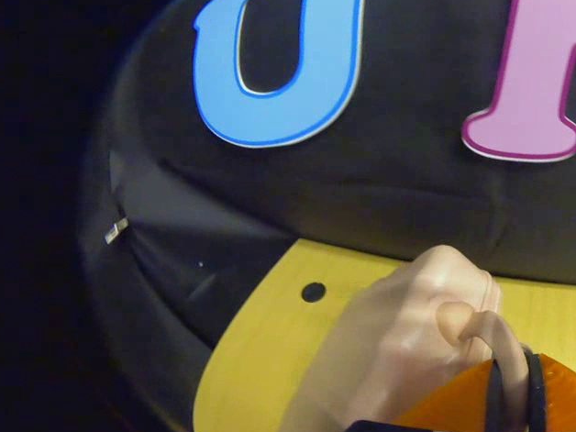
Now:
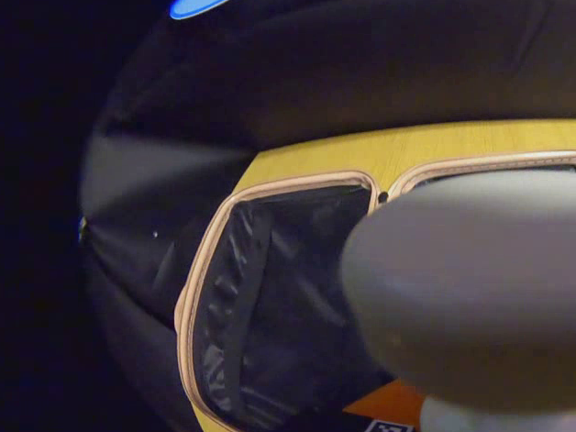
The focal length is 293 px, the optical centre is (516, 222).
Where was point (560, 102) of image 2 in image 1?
[536, 270]
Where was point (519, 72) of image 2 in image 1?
[500, 247]
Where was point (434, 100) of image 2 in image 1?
hidden
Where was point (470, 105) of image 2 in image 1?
hidden
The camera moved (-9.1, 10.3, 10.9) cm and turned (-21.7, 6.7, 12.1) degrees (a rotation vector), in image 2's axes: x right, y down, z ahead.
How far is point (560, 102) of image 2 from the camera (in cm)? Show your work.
In image 1: (536, 270)
Lens distortion: too large to triangulate
Estimated depth ≈ 40.2 cm
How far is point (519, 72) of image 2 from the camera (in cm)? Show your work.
In image 1: (500, 247)
Lens distortion: too large to triangulate
Estimated depth ≈ 33.5 cm
